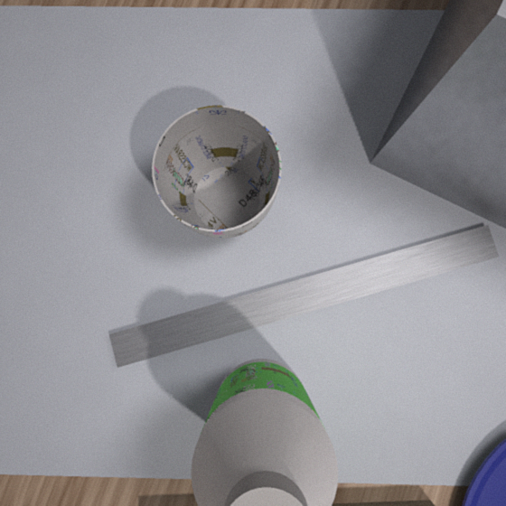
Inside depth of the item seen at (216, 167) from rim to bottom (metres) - 0.076 metres
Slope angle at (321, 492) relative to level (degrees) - 60 deg
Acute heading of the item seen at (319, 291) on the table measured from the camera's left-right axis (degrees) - 16 deg
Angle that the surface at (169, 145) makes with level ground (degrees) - 89 deg
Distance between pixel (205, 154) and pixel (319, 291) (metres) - 0.124 metres
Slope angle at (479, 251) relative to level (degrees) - 0 deg
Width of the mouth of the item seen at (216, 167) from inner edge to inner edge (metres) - 0.069 metres
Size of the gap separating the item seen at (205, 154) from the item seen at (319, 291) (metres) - 0.043 metres
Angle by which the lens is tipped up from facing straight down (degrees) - 6 deg
